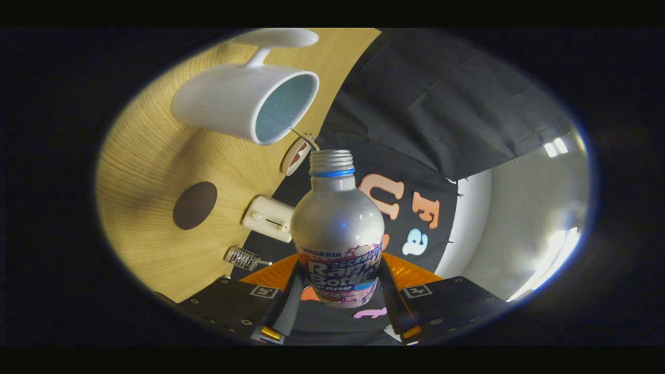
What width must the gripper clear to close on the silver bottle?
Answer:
approximately 0.059 metres
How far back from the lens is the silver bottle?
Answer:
approximately 0.092 metres
